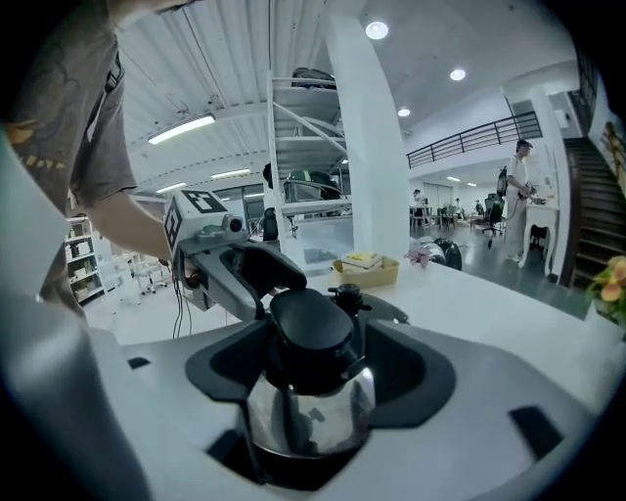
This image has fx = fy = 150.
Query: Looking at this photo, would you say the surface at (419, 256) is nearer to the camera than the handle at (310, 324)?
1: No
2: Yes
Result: 1: No
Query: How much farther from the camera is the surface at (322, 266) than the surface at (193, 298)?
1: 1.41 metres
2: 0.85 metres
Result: 2: 0.85 metres
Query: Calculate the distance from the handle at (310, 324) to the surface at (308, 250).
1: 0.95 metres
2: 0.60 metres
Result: 1: 0.95 metres
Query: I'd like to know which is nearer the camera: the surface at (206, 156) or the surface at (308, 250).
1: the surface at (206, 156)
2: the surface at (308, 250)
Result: 2: the surface at (308, 250)
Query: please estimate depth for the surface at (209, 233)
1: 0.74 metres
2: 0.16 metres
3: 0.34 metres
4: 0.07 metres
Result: 2: 0.16 metres
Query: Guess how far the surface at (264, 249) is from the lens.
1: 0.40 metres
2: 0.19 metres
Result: 2: 0.19 metres
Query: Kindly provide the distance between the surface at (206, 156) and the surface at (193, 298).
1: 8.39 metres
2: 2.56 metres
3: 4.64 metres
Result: 3: 4.64 metres
